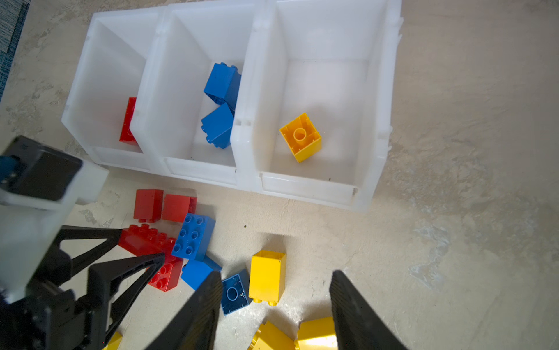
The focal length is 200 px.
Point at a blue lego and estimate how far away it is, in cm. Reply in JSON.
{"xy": [235, 299], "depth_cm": 21.8}
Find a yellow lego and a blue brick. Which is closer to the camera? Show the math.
Yellow lego: at (301, 136), depth ≈ 20.8 cm
Blue brick: at (196, 270), depth ≈ 23.8 cm
Depths: 20.8 < 23.8
Closer to the camera: yellow lego
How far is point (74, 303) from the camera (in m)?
0.14
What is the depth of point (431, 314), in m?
0.19
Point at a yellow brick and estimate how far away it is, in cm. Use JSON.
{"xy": [272, 336], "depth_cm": 20.5}
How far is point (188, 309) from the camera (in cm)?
7.0
